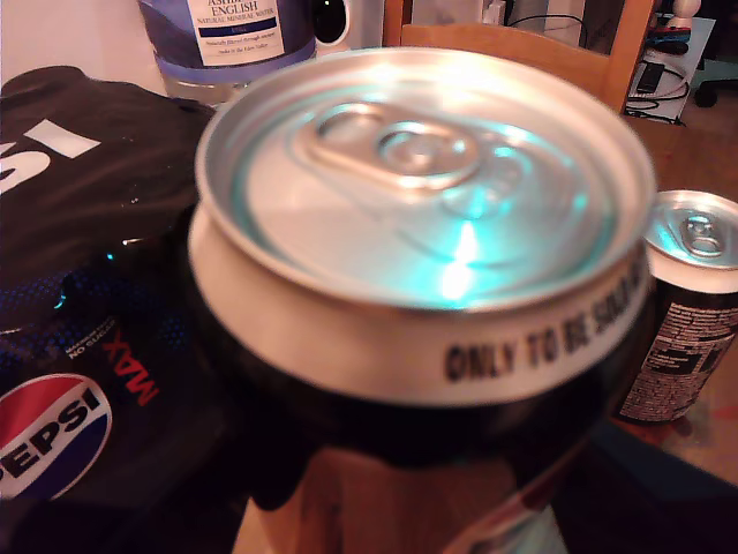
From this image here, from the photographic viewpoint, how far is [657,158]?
47.6cm

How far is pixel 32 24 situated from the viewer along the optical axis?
0.41 meters

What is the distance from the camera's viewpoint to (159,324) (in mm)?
245

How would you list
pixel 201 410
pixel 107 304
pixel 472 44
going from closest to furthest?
pixel 107 304
pixel 201 410
pixel 472 44

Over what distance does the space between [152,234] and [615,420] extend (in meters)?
0.25

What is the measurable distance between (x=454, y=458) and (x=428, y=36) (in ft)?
2.40

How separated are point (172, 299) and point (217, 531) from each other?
0.17 metres

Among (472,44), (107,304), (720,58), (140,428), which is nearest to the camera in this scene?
(107,304)

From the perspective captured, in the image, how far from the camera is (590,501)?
0.319 feet

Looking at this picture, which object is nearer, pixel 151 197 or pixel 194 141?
pixel 151 197

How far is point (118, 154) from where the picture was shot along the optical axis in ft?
0.94

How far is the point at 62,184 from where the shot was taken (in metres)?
0.27

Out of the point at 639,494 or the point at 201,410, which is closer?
the point at 639,494

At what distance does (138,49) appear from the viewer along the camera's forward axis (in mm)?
486

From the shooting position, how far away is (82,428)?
0.23 meters

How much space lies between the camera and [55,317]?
207mm

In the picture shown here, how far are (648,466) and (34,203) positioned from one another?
280 mm

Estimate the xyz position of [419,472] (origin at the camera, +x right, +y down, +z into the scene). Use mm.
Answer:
(5, 22, 60)

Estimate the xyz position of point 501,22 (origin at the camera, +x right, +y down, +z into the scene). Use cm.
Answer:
(28.8, -60.5, 121.7)

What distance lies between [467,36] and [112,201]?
0.56 metres

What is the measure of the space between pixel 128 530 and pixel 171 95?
0.49 m

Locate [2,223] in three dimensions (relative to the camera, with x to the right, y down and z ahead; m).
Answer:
(-0.175, -0.028, 0.245)

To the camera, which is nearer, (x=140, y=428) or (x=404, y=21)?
(x=140, y=428)
